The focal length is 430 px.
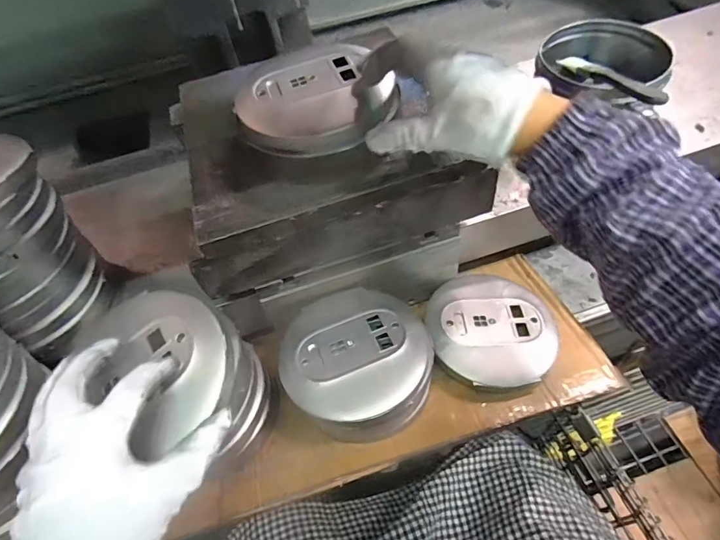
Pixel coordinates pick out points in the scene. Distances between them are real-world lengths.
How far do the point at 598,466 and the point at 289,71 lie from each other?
0.71 metres

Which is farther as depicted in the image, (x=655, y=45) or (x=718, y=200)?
(x=655, y=45)

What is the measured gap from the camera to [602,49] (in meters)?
0.50

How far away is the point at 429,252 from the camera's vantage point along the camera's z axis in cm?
45.0

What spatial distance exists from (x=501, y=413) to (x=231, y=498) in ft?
0.87

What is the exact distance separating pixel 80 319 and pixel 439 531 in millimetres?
495

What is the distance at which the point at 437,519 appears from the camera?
569 mm

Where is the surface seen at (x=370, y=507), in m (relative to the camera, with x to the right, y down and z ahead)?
(0.015, 0.332, 0.600)

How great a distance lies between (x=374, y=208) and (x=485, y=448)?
46.0 cm

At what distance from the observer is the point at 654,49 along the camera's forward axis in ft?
1.54

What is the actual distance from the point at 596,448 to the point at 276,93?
0.67 m

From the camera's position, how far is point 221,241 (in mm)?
347

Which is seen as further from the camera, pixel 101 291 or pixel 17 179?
pixel 101 291

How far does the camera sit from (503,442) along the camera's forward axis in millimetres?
646

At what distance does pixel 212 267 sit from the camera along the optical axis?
1.215 ft

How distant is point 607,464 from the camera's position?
63.9 cm

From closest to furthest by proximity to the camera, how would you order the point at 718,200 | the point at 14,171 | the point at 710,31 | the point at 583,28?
the point at 718,200
the point at 14,171
the point at 583,28
the point at 710,31

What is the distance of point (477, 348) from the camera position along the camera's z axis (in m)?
0.43

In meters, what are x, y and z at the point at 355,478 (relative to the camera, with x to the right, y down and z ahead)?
(-0.004, 0.192, 0.396)

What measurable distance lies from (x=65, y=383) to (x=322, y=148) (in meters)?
0.24

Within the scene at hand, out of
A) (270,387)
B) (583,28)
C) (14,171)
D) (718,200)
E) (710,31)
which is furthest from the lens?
(710,31)

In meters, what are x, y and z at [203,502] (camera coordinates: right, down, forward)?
(-0.142, 0.211, 0.388)

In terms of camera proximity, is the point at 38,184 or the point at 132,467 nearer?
the point at 132,467
